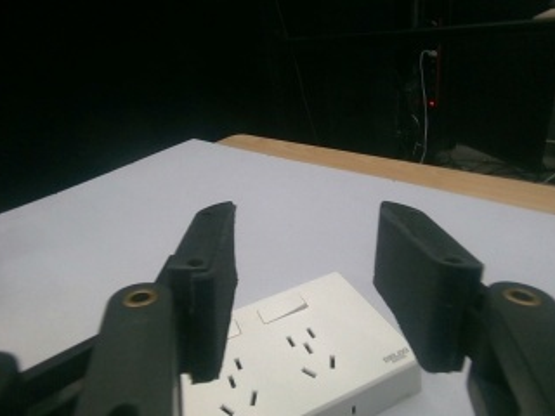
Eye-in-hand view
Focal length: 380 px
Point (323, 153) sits 57.4 centimeters from the camera.
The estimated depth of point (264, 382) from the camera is 19.2 centimeters.
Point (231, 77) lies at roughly 119.1 centimeters from the camera.
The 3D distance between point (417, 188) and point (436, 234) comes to 35.2 centimeters.
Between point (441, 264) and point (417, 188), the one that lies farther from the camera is point (417, 188).
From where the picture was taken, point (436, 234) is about 8.3 centimeters away.
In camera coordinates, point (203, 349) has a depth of 7.3 centimeters.
